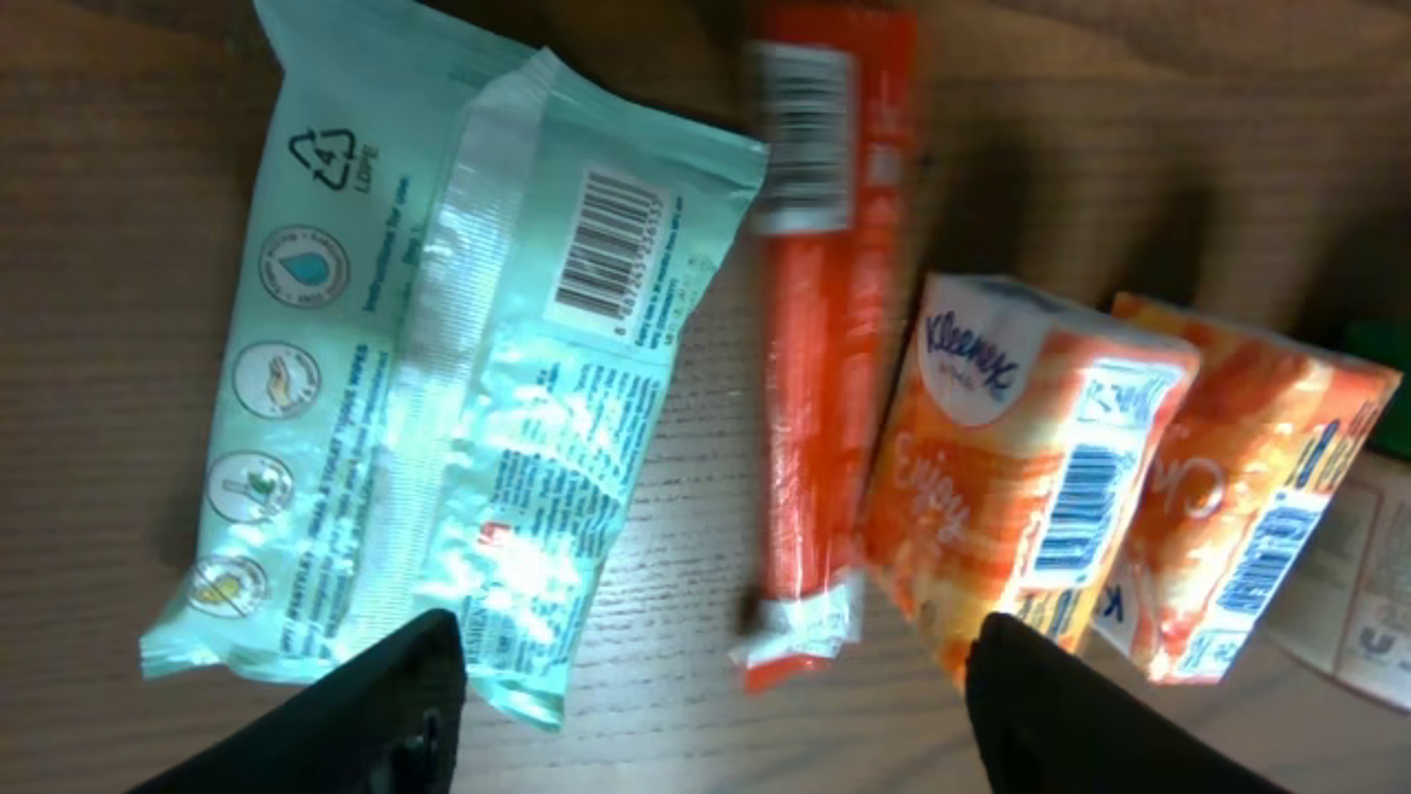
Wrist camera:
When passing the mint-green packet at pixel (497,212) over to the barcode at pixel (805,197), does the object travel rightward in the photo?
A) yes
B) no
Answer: A)
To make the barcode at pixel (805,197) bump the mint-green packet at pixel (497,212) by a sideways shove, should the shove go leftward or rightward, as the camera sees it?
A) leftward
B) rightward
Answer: A)
